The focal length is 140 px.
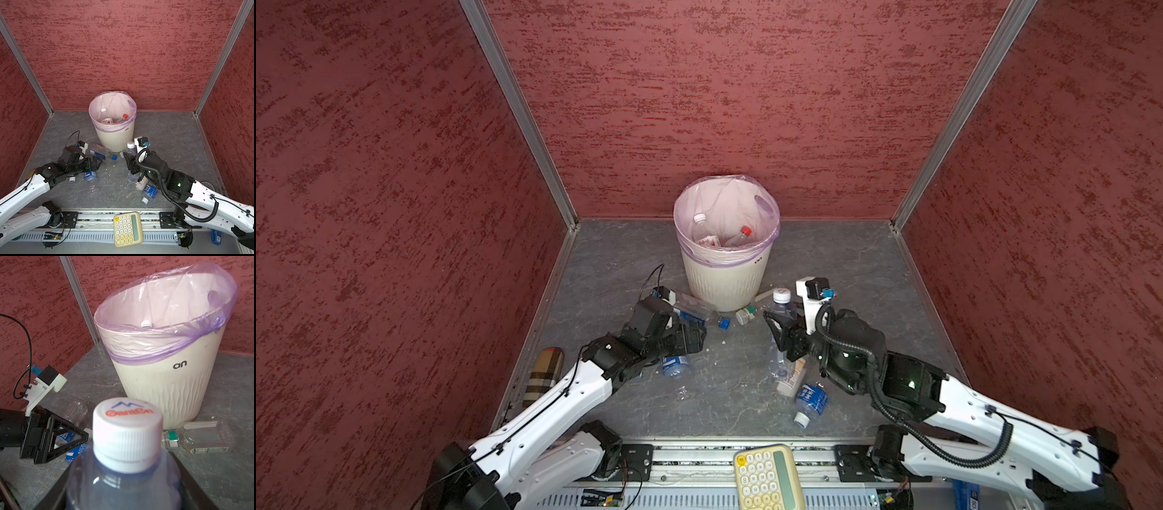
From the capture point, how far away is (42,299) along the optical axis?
61.8cm

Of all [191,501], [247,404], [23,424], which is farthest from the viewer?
[247,404]

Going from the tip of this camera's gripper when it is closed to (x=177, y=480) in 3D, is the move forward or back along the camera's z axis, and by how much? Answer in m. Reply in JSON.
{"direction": "back", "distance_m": 0.024}

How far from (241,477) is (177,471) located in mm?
348

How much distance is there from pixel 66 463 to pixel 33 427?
24.9 centimetres

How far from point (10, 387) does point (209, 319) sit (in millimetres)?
730

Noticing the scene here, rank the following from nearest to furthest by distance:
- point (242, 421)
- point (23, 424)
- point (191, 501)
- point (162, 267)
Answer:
point (191, 501), point (23, 424), point (242, 421), point (162, 267)

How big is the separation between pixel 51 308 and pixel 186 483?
31.44 inches

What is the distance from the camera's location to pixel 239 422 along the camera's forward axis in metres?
0.381

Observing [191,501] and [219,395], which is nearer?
[191,501]

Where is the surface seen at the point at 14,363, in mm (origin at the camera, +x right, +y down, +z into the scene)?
(-473, -79, 583)

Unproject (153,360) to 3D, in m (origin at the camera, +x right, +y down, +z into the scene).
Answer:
(0.042, -0.034, 0.230)

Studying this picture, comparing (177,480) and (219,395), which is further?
(219,395)

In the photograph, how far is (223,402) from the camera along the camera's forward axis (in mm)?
427

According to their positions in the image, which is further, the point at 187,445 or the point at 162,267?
the point at 162,267

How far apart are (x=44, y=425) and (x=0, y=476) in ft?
1.221

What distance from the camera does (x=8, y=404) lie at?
1.959 feet

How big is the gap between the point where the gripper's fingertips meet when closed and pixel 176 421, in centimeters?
31.6

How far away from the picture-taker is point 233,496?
29.4 cm

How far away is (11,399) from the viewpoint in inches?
23.72

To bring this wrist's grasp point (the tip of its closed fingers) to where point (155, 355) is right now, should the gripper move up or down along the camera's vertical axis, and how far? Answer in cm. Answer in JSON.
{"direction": "up", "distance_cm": 8.8}

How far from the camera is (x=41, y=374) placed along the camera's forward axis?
25.8cm

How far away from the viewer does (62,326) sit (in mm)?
722

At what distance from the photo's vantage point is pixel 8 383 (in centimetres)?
58.2

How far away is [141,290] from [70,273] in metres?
0.511

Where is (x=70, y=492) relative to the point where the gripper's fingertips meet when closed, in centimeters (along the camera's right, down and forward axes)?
(-2.2, 0.0, -2.9)

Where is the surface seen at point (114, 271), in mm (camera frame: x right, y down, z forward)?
(-51, -438, 582)
